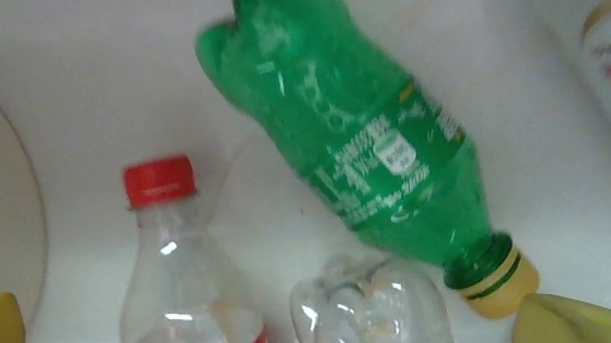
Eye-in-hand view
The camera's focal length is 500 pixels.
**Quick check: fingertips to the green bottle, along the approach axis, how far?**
Approx. 8.7 cm.

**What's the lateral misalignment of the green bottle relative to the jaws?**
3.4 cm to the right.

